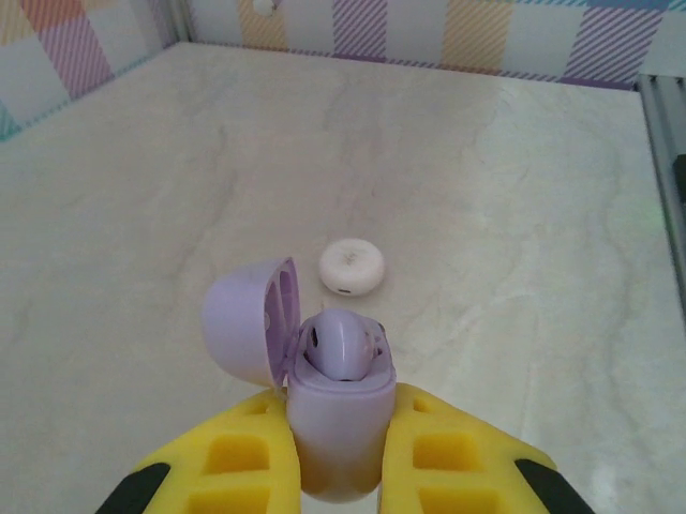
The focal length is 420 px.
Input: What's the grasp width for the small white round disc at (351, 262) (meters)? A rough figure will do.
Output: Edge to edge, the small white round disc at (351, 262) spans 0.05 m.
Input: Estimate the distance from the camera to the small white round disc at (351, 262). (in meters) A rough figure will do.
Output: The distance from the camera to the small white round disc at (351, 262) is 0.31 m.
Input: Can you tell how far the pale purple earbud is from the camera (meters)? A rough figure will do.
Output: The pale purple earbud has a depth from the camera of 0.07 m.
Input: Tell me if the pale purple earbud would slide into a 0.025 m opening without touching the sides. Yes or no?
Output: yes
